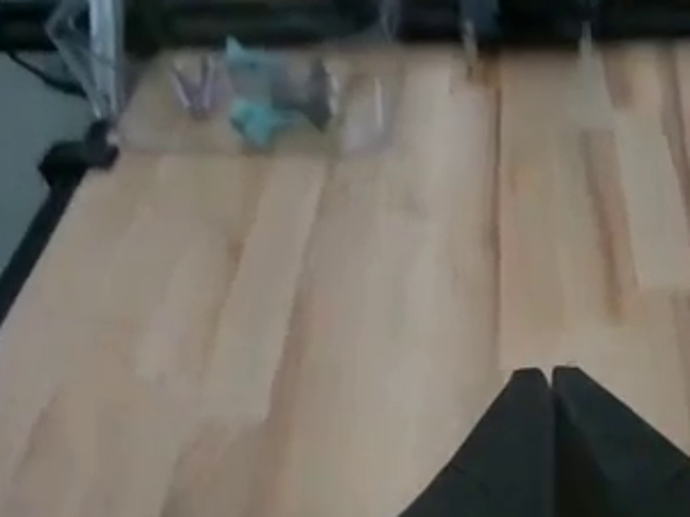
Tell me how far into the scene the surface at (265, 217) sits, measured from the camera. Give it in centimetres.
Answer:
roughly 58.4 cm
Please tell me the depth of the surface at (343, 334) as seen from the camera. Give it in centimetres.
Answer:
roughly 49.3 cm
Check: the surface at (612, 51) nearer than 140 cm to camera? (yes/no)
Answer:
yes
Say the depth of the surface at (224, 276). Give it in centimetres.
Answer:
roughly 54.6 cm
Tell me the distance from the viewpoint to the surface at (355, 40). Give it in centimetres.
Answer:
roughly 72.4 cm
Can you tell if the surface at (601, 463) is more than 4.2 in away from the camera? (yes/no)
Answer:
no
